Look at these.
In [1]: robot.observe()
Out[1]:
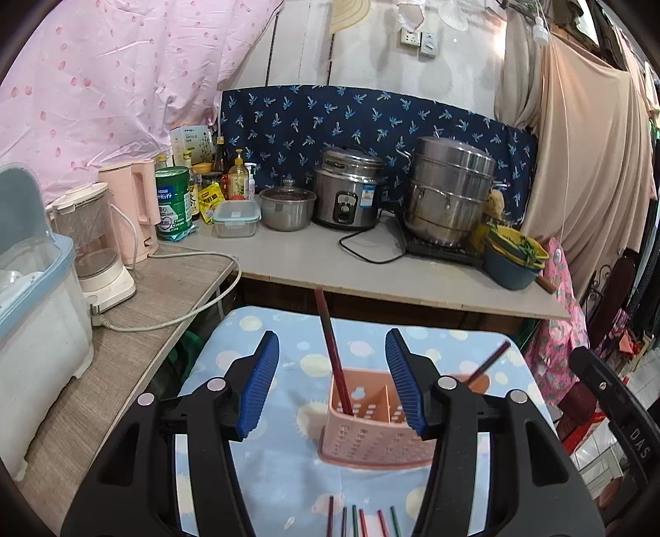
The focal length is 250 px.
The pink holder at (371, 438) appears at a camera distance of twenty-one centimetres.
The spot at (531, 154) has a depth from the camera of eighty centimetres.
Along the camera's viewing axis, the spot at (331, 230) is eighty-five centimetres out.
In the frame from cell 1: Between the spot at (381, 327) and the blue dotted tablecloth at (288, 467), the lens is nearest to the blue dotted tablecloth at (288, 467).
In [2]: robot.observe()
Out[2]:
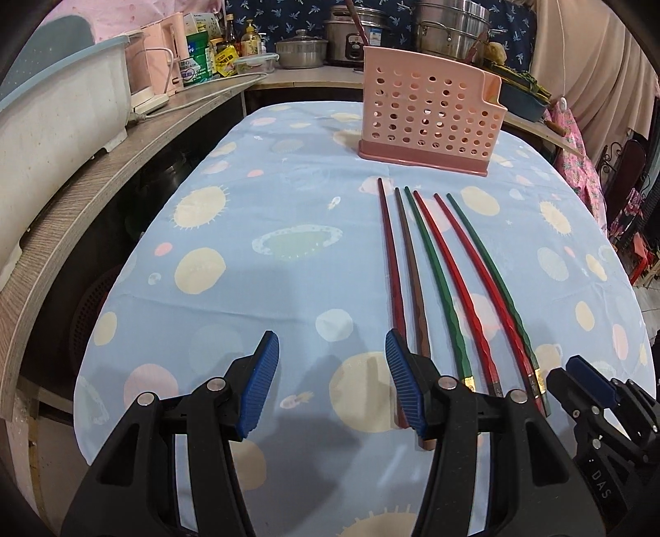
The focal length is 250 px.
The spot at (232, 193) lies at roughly twenty-five centimetres from the camera.
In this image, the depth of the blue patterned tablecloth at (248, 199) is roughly twenty-five centimetres.
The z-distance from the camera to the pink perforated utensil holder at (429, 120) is twenty-four centimetres.
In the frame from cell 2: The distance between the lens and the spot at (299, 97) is fifty-six centimetres.
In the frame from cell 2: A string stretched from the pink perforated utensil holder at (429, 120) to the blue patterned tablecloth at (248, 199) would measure twenty-three centimetres.
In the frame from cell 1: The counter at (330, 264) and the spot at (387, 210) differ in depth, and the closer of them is the counter at (330, 264).
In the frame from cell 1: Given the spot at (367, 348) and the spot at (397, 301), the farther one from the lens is the spot at (397, 301).
